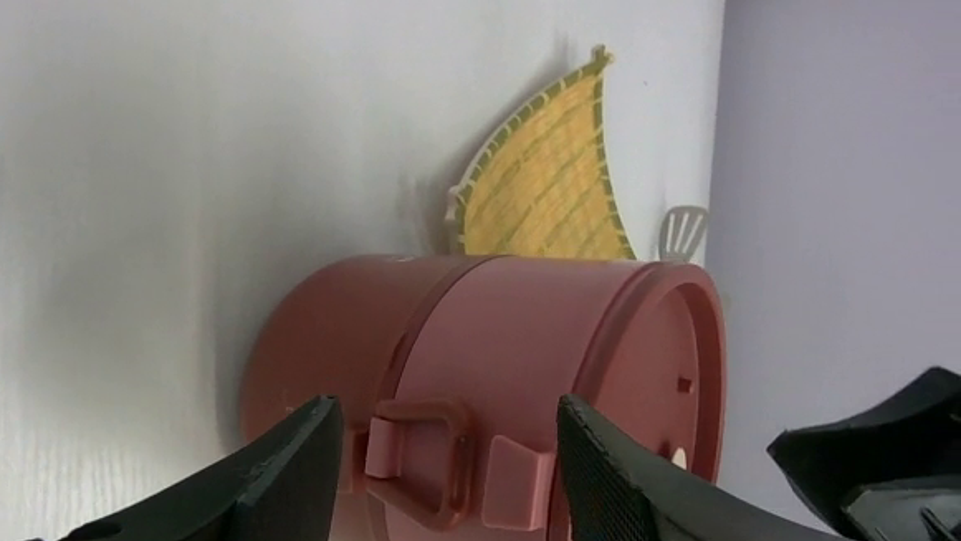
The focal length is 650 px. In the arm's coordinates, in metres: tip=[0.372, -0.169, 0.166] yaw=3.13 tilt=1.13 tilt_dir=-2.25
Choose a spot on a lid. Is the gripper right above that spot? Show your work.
Lid: pixel (654, 368)
Where the gripper would land: (133, 363)
Offset right in the image ≈ 0.105 m
Offset up in the image ≈ -0.002 m
Image right, in the arm's axes = (cos(yaw), sin(yaw)) = (cos(3.13), sin(3.13)) = (-1.000, 0.012)
Image up, in the arm's axes = (-sin(yaw), cos(yaw)) = (-0.012, -1.000)
Move = offset right × image right + offset up × image up = 0.105 × (-1.000, 0.012) + (-0.002) × (-0.012, -1.000) = (-0.105, 0.003) m
Goal = tip + move = (0.372, -0.169) + (-0.105, 0.003) = (0.267, -0.166) m
Distance to move = √((-0.105)² + 0.003²) = 0.105 m
Lined up (within 0.02 m)? 0.105 ≥ 0.02, so no
